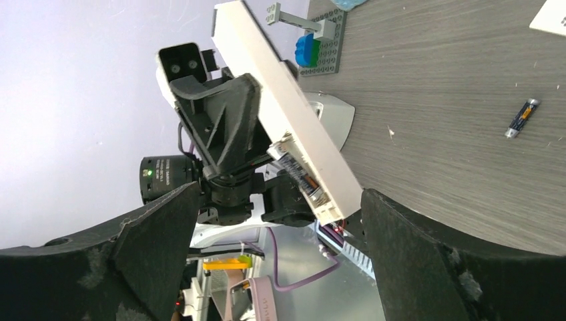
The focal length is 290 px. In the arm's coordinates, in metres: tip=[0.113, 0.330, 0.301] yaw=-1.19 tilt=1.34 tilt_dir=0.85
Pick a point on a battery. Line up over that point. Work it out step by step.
Battery: at (531, 103)
Going straight down, the gripper lands at: (326, 195)
Error right in the picture ≈ 0.008 m
Error up in the picture ≈ 0.097 m
Picture right, in the arm's axes = (cos(yaw), sin(yaw)) = (cos(-1.19), sin(-1.19)) = (0.372, -0.928)
Picture up, in the arm's axes = (-sin(yaw), cos(yaw)) = (0.928, 0.372)
Move = error right × picture right + error up × picture up = 0.008 × (0.372, -0.928) + 0.097 × (0.928, 0.372) = (0.093, 0.029) m
Goal = tip + move = (0.113, 0.330) + (0.093, 0.029) = (0.206, 0.359) m
Distance to move = √(0.093² + 0.029²) = 0.097 m
Lined up before moving (within 0.02 m)? 0.097 ≥ 0.02, so no
